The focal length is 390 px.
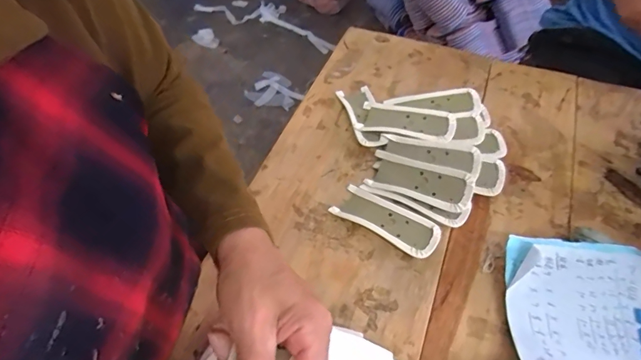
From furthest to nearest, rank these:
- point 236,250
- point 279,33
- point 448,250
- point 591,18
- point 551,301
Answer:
1. point 279,33
2. point 591,18
3. point 448,250
4. point 551,301
5. point 236,250

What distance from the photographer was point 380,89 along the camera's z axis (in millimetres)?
556

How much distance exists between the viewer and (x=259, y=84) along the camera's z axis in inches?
63.15

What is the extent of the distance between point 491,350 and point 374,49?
1.452ft

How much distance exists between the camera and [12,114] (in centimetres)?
17.7

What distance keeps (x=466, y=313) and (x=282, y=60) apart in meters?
1.505

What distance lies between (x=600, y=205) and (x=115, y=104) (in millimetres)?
501

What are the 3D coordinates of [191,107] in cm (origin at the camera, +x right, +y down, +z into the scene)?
(-11.3, -6.4, 34.4)

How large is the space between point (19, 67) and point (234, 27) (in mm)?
1850

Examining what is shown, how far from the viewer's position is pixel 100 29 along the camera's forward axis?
0.244m

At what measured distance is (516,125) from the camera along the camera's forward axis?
1.720ft

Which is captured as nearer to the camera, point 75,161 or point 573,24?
point 75,161

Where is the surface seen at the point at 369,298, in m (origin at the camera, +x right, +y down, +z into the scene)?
(0.048, 0.118, 0.390)

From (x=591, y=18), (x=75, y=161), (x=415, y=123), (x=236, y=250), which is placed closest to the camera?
(x=75, y=161)

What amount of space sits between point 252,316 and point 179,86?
0.736 feet

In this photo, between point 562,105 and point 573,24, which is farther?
point 573,24

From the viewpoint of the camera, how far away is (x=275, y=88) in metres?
1.589

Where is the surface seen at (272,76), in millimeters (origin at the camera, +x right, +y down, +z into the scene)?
(-196, -424, 1604)

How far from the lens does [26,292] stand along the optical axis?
16.9 cm

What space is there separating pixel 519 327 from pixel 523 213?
13.6 centimetres

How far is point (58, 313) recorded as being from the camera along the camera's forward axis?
0.591 ft

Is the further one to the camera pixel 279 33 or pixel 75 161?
pixel 279 33

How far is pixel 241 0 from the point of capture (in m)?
1.955
